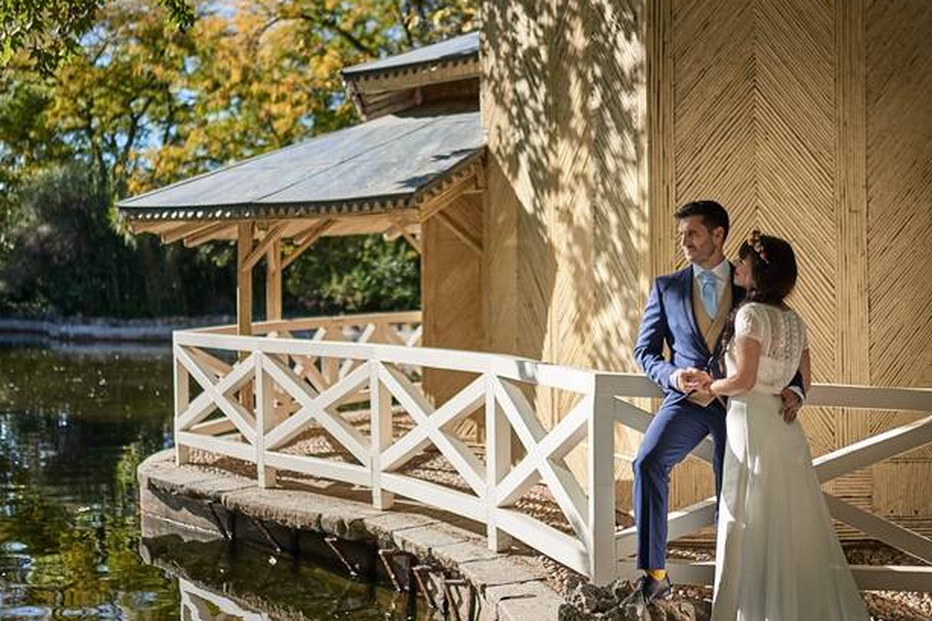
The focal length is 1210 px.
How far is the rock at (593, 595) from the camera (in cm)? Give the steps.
Edge pixels: (567, 591), (620, 601)
Real size ≈ 25.2 cm
Size in the image = √((620 - 567)² + (601 - 591)²) = 54 px
Depth = focal length · real size / size in the image = 1210 · 25.2 / 54 = 564.7 cm
